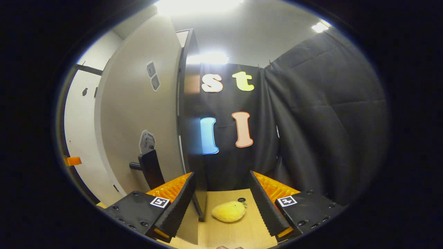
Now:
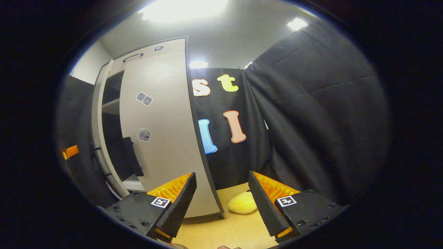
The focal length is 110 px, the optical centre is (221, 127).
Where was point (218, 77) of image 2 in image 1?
[234, 74]
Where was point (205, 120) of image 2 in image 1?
[211, 118]
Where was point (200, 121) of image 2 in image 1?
[204, 119]
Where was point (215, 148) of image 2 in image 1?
[216, 150]
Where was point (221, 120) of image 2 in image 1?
[228, 120]
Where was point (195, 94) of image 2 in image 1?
[205, 89]
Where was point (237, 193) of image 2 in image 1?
[229, 198]
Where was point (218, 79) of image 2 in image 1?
[234, 75]
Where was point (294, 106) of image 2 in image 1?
[310, 117]
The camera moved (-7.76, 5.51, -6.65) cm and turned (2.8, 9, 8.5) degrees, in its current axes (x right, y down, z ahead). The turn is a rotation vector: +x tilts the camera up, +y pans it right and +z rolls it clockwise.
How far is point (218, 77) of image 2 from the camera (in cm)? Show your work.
Same point in image 1: (234, 74)
Lens distortion: too large to triangulate
Depth ≈ 104.1 cm
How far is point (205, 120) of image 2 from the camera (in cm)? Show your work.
Same point in image 1: (211, 118)
Lens distortion: small
With the camera's turn undone = (211, 118) rotated by (-2.8, -9, -8.5) degrees = (192, 126)
Shift in x = 192 - 205 = -13 px
Pixels from centre = 192 - 221 = -29 px
Depth = (focal length * move right - pixels from centre * move ahead) / shift = (110 * (-7.76) - (-29) * (-6.65)) / (-13) = (-853.6 - 192.85) / (-13) = -1046.45 / (-13) = 80.5 cm
